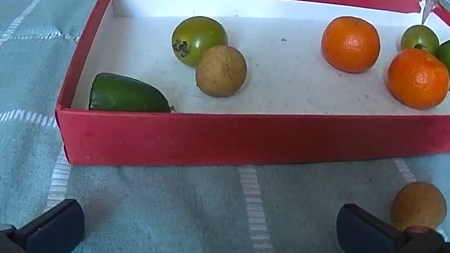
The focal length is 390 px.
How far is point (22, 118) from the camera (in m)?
0.199
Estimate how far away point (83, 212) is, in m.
0.156
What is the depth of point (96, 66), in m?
0.234
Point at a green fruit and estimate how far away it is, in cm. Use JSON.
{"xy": [196, 34], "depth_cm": 22.9}
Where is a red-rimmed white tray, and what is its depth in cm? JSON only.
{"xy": [256, 120], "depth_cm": 16.2}
